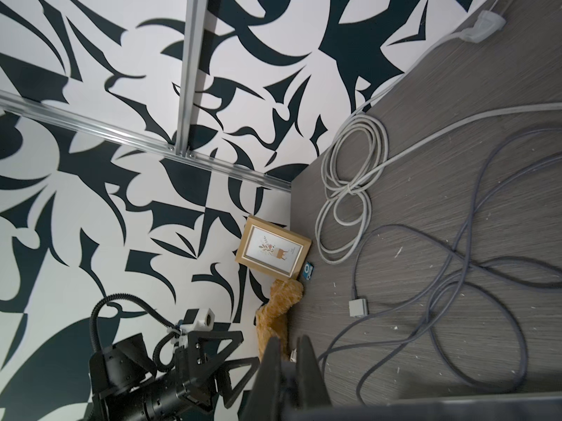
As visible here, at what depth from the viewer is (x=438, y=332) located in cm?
32.0

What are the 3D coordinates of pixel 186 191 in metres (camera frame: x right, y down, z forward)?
(-0.302, -0.056, 0.774)

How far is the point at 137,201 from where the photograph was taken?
2.309 ft

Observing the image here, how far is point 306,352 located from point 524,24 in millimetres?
460

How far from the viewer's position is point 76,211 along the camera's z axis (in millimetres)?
634

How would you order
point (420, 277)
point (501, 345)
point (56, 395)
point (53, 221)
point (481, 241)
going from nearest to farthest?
1. point (501, 345)
2. point (481, 241)
3. point (420, 277)
4. point (56, 395)
5. point (53, 221)

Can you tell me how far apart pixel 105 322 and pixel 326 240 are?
0.57 metres

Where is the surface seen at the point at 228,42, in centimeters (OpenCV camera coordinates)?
(-10.2, -31.0, 47.5)

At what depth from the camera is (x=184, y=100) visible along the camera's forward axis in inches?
22.49

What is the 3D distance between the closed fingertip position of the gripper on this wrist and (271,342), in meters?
0.01

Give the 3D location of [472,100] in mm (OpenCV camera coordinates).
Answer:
(281, -151, 335)

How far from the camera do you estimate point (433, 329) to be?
327mm

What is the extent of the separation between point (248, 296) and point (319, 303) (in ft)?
0.87

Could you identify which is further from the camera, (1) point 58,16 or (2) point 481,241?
(1) point 58,16

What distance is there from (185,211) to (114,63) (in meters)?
0.38

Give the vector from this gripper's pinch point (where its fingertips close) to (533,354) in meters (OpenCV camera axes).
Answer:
(0.258, 0.088, 0.137)

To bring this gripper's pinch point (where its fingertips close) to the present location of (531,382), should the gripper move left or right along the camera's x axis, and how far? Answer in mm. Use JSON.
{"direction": "right", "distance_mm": 253}

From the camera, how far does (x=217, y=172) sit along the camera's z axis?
84.0 cm

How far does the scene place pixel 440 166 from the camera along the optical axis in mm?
361

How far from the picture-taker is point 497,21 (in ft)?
1.00

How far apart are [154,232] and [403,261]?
65.1 cm

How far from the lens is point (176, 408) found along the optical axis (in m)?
0.33

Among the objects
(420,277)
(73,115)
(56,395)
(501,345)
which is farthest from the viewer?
(73,115)

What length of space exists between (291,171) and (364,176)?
39.5cm

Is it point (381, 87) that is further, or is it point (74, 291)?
point (74, 291)

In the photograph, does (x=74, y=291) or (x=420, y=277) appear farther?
(x=74, y=291)

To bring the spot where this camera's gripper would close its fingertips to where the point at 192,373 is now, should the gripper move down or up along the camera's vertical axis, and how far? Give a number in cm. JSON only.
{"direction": "down", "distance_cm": 14.5}
